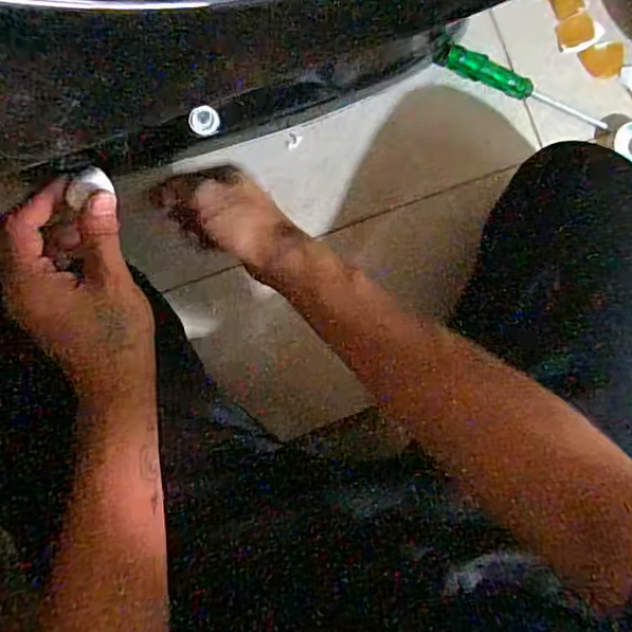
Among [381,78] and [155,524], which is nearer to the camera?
[155,524]

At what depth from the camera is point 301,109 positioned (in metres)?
0.547

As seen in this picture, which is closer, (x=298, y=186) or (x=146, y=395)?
(x=146, y=395)

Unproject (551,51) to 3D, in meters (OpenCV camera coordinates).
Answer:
(0.246, -0.277, 0.586)

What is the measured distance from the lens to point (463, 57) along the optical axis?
21.79 inches

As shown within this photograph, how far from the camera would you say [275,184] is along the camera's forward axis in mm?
550

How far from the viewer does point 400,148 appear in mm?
604

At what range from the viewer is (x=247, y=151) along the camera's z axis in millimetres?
541

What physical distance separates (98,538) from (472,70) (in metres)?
0.501

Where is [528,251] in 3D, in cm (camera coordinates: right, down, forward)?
(17.9, -5.6, 49.3)

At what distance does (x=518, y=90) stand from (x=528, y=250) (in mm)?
183

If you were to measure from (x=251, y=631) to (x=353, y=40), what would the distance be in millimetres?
471

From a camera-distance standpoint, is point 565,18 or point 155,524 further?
point 565,18

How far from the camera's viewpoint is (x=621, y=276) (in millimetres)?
453

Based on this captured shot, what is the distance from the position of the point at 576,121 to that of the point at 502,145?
0.268ft

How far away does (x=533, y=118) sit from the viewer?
1.921 feet

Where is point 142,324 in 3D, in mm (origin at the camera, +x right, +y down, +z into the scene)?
(-102, 3, 363)

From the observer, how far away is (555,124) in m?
0.586

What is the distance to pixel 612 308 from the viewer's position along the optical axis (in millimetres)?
456

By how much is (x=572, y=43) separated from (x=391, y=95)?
0.678ft

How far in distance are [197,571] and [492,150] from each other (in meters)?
0.456
